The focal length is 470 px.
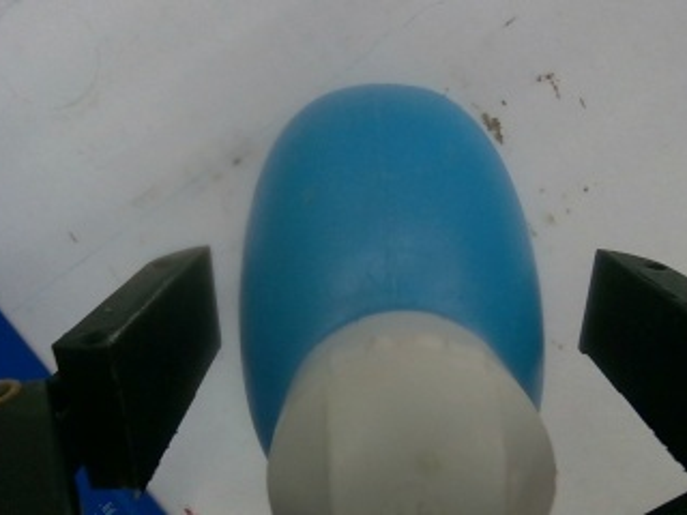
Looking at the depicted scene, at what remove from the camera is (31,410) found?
6.2 centimetres

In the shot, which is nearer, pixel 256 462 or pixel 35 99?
pixel 35 99

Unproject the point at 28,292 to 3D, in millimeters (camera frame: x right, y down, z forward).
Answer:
(-164, 18, 245)

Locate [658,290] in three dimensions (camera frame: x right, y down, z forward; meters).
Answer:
(0.055, 0.006, 0.080)

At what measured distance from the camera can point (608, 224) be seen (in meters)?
0.230

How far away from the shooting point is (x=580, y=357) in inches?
9.64

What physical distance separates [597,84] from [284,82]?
148 millimetres

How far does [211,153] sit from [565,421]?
0.235m

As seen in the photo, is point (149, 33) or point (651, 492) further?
point (651, 492)

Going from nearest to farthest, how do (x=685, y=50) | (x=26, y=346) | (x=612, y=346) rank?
(x=612, y=346) < (x=685, y=50) < (x=26, y=346)

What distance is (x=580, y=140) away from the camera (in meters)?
0.222

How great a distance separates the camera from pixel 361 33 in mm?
215

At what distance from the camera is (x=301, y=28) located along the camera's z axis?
8.48 inches

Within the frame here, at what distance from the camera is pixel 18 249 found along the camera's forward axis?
0.241 metres

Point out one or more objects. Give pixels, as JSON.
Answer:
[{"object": "bottle", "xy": [393, 239]}]

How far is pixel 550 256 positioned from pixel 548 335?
0.043 meters

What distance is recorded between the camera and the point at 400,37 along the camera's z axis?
8.45 inches
